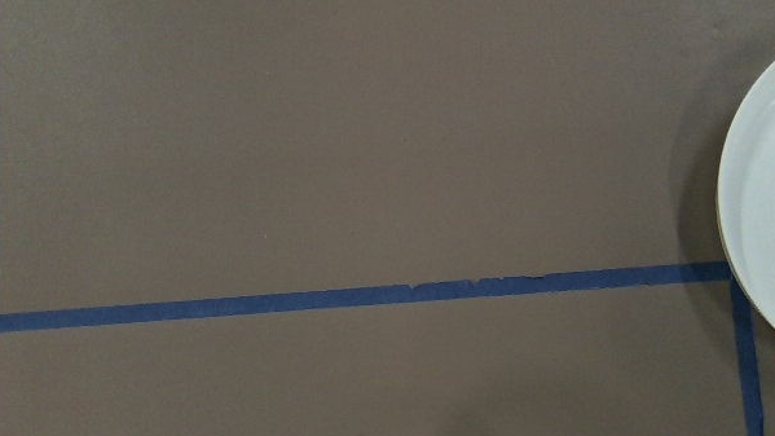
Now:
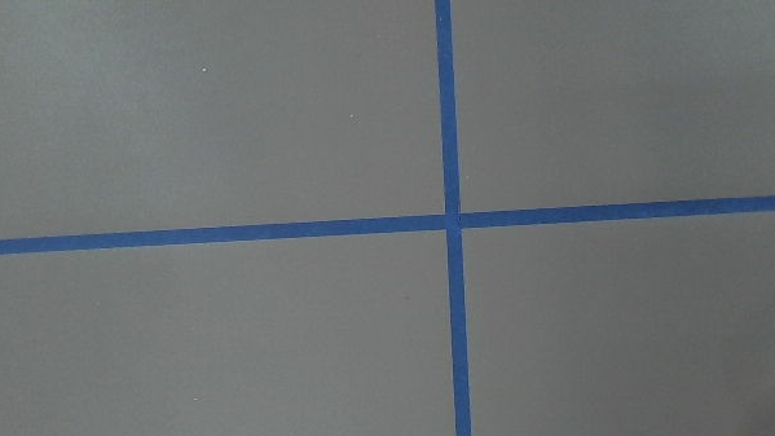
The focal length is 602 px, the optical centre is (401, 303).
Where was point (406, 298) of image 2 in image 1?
out of view
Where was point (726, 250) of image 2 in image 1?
[285, 361]
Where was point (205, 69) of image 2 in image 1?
out of view
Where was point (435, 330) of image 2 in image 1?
out of view
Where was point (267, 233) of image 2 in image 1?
out of view
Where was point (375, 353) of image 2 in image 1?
out of view
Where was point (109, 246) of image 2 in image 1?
out of view
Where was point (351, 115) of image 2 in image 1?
out of view
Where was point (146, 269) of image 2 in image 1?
out of view
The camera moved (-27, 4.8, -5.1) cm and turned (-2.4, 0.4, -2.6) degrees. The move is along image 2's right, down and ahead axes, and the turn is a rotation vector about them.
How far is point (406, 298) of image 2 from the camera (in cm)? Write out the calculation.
Match in image 1: out of view, so can't triangulate
Depth ≈ 39.1 cm
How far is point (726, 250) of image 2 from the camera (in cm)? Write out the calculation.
Match in image 1: (285, 361)
Lens distortion: small
With the camera's turn undone = (285, 361) rotated by (2.4, -0.4, 2.6) degrees = (279, 330)
Disparity in x = 279 - 726 = -447 px
Pixels from centre = 279 - 401 = -122 px
Depth = (focal length * move right - pixels from centre * move ahead) / disparity = (602 * (-27) - (-122) * (-5.1)) / (-447) = (-16254 - 622.2) / (-447) = -16876.2 / (-447) = 37.8 cm
